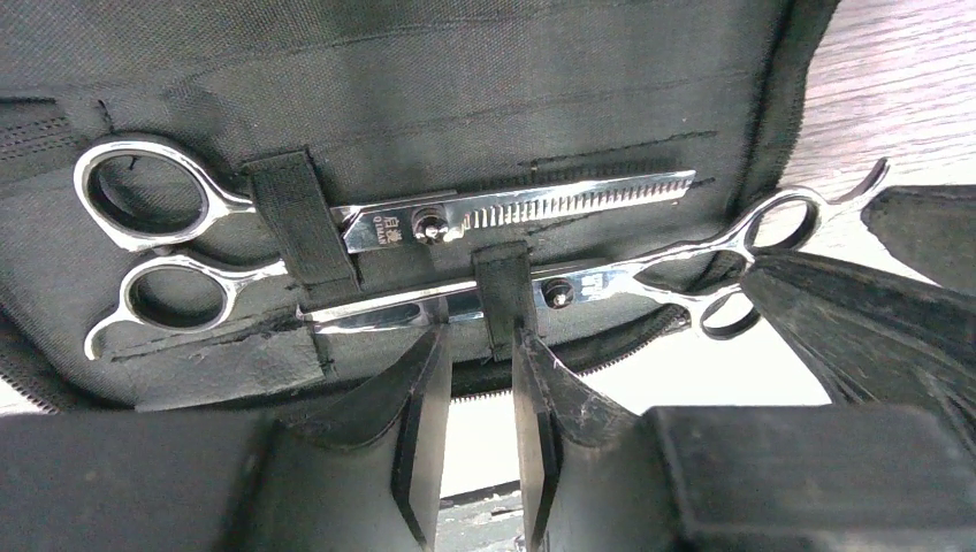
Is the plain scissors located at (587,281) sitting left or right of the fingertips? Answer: right
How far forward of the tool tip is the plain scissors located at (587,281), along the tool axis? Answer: 1.1 centimeters
